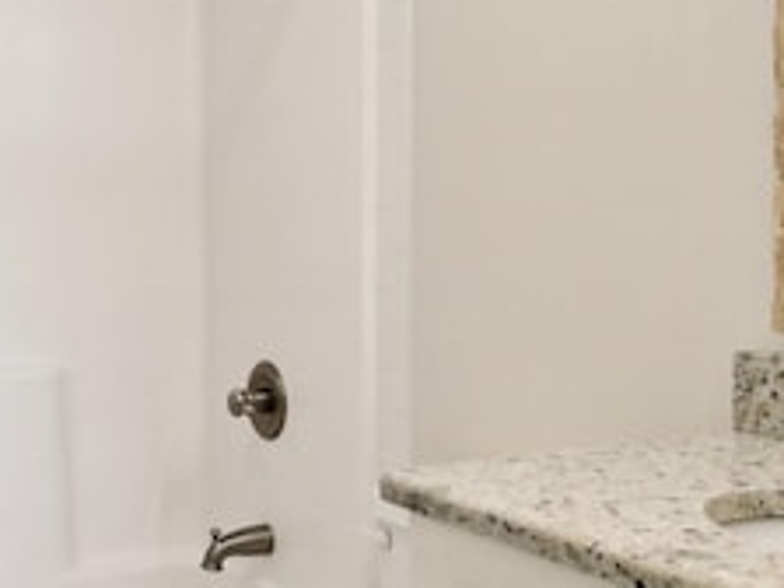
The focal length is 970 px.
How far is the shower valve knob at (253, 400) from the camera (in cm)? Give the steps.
Endpoints: (267, 359), (268, 442)
Real size ≈ 17.6 cm
Size in pixels = √((268 − 267)² + (442 − 359)²) = 83 px
Distance = focal length × real size ÷ size in pixels = 970 × 17.6 ÷ 83 = 205.7 cm
